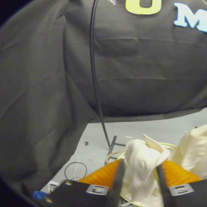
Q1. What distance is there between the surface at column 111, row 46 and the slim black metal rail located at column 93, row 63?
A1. Roughly 0.426 m.

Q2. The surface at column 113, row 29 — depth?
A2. I'd estimate 0.670 m.

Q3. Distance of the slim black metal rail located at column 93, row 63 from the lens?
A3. About 0.467 m from the camera.

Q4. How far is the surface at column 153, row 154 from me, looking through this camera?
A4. The camera is 0.117 m from the surface at column 153, row 154.

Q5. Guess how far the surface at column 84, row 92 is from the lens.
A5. Its depth is about 1.069 m.

